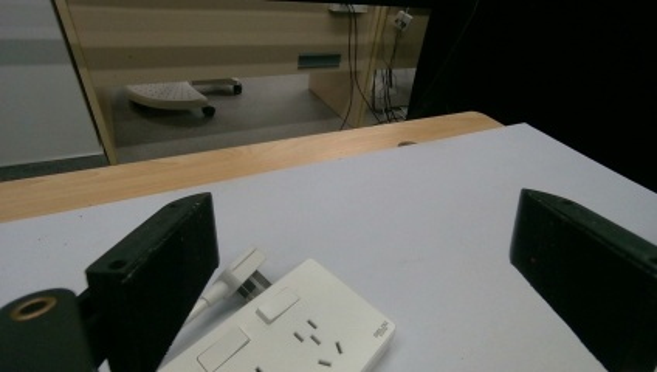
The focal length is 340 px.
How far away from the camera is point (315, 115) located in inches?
74.39

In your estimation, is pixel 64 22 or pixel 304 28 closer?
pixel 64 22

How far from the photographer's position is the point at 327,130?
176.1cm

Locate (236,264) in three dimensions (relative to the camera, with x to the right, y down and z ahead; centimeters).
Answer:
(-6.6, 5.6, 24.1)

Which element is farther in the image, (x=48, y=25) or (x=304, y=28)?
(x=304, y=28)

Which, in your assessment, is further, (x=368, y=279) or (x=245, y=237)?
(x=245, y=237)

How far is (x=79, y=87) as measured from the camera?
1149 millimetres

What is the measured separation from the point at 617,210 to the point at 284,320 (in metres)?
0.45

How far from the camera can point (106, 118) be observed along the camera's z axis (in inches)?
53.05

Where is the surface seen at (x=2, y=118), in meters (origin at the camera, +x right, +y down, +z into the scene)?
(-1.076, -0.223, 1.102)

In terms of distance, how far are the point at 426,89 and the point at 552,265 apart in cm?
148.5

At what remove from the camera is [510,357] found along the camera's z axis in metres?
0.25

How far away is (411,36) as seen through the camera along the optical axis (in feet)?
5.23

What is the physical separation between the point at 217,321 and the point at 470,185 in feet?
1.09

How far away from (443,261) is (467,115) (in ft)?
1.39

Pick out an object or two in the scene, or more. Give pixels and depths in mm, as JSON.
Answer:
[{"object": "white plug", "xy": [236, 281], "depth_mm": 237}]

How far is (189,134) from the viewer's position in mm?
1590

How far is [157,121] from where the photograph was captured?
1.65 metres
